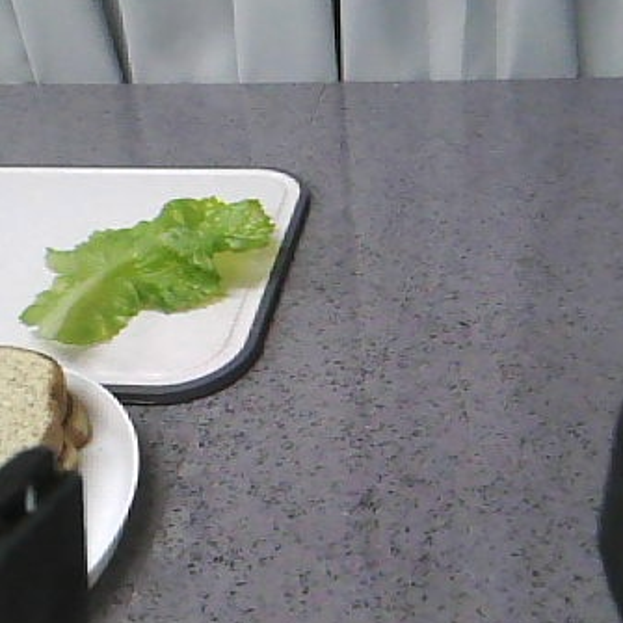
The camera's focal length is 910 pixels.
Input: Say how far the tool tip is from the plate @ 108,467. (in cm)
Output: 29.1 centimetres
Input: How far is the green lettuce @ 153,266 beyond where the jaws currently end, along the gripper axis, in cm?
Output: 37.8 centimetres
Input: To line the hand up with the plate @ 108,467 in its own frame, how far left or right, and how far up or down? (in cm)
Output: 9.4 centimetres left and 14.8 centimetres down
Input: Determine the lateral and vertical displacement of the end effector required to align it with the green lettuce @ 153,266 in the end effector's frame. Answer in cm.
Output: 9.9 centimetres left and 11.4 centimetres down
